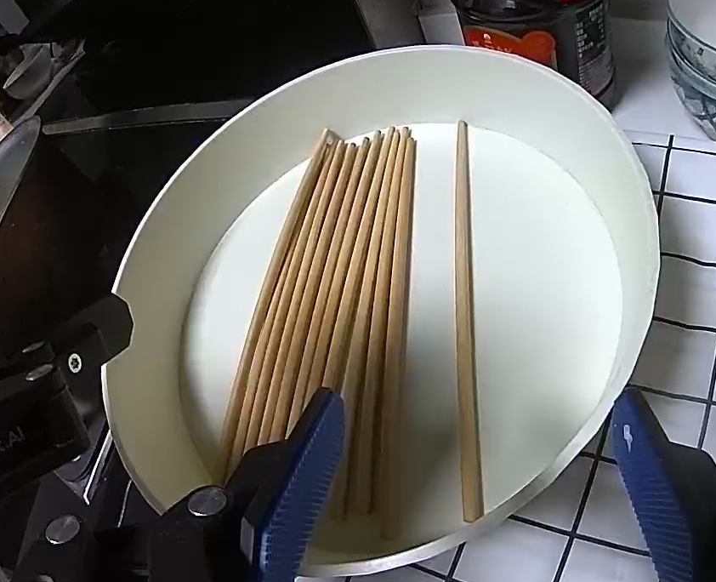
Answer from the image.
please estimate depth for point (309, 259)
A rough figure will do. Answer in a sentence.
It's roughly 31 cm from the lens.

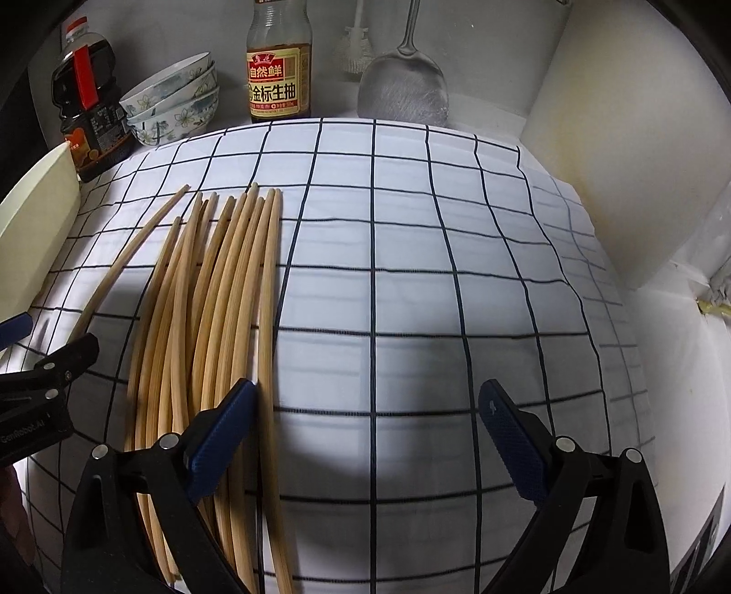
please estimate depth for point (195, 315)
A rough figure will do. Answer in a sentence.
It's roughly 13 cm from the lens.

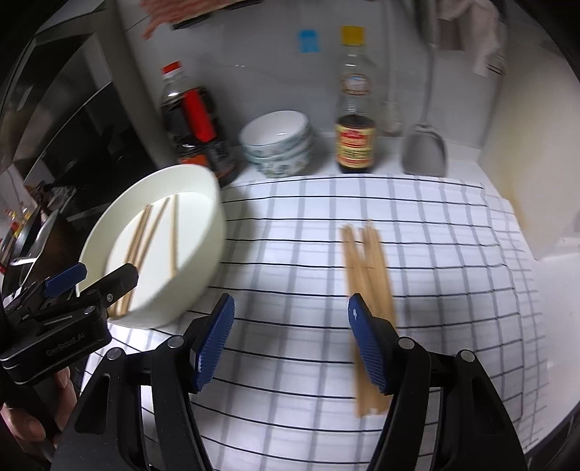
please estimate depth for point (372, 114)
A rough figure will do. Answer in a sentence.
It's roughly 29 cm from the lens.

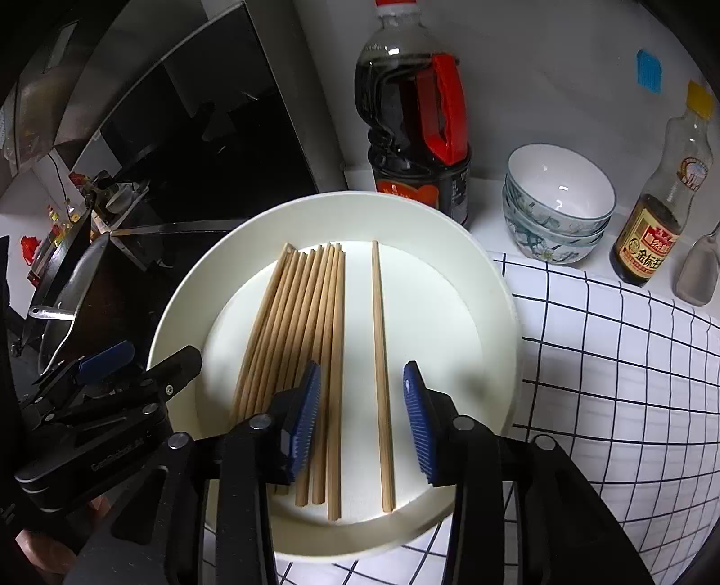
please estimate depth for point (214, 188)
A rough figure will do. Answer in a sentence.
It's roughly 34 cm from the lens.

